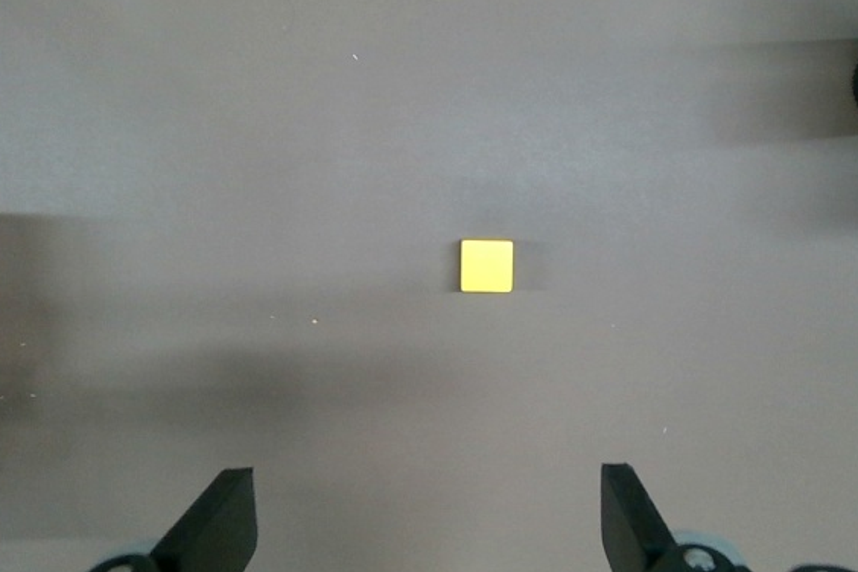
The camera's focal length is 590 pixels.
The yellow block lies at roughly 22.2 inches from the camera.
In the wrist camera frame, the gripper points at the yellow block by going up.
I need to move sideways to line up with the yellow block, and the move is 1.3 inches to the right.
